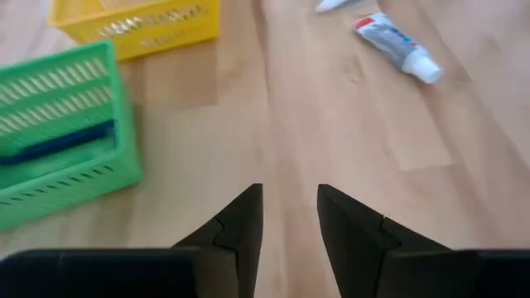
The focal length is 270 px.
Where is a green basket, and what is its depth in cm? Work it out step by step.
Location: (63, 95)
Opposite edges: (35, 60), (76, 203)
Span in pixels = √((76 − 35)² + (203 − 60)²) = 149 px
True span ≈ 11.2 cm
Distance from the camera = focal length × true span ÷ span in pixels = 270 × 11.2 ÷ 149 = 20.3 cm
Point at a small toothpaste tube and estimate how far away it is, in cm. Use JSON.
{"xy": [376, 28], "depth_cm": 26.1}
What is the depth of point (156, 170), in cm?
21.0
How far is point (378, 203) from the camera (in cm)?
18.9
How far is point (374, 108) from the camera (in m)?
0.230
